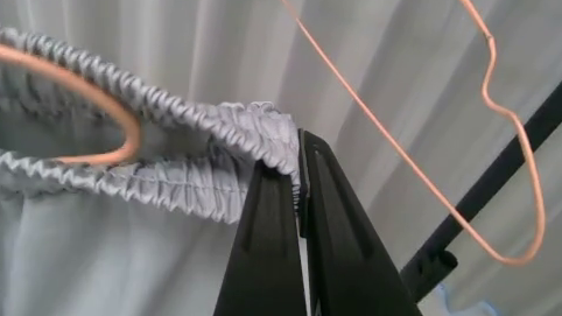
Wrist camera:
more remote of point (387,51) and point (479,299): point (479,299)
point (522,238) z distance from camera: 106.4 cm
sensor-to-point (557,4) distance: 76.8 cm
camera range to point (359,47): 91.0 cm
